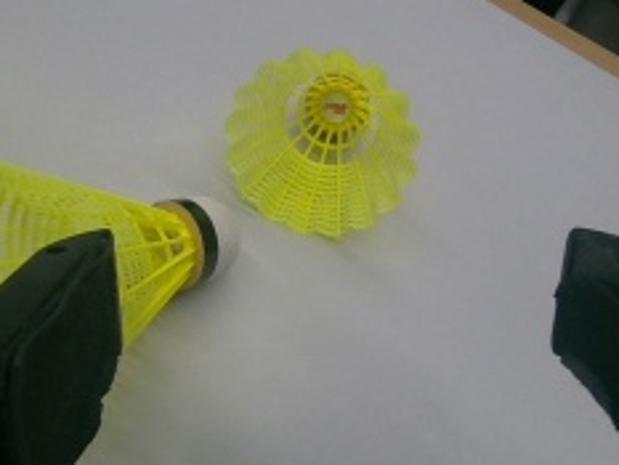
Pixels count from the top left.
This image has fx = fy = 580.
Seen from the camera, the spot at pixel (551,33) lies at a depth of 44.6 centimeters.
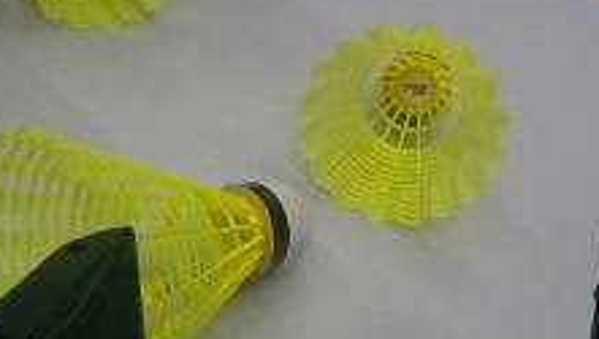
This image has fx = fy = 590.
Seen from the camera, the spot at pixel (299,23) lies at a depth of 27.5 centimeters.
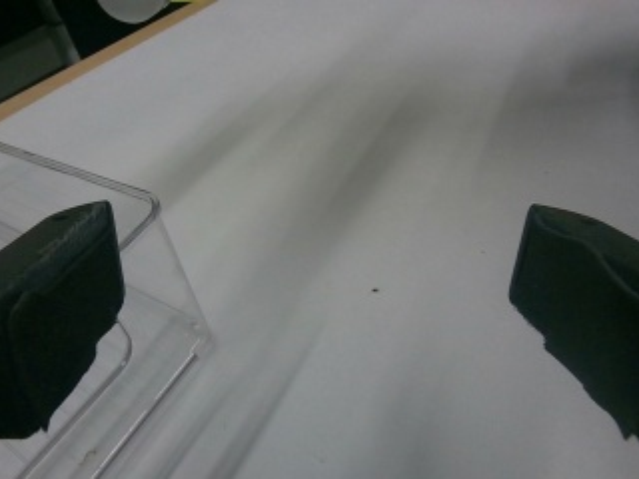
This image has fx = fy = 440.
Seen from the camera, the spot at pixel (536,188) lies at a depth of 24.5 centimeters.
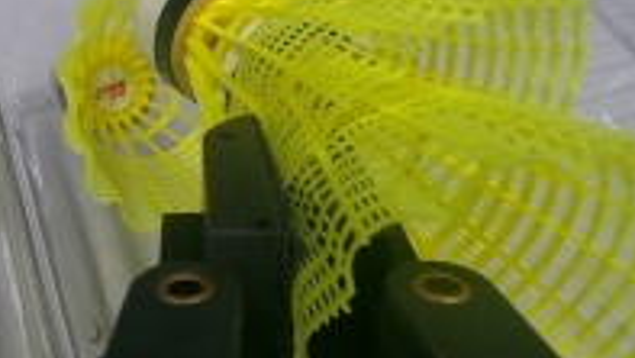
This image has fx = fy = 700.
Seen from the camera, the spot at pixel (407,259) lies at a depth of 8.2 centimeters.
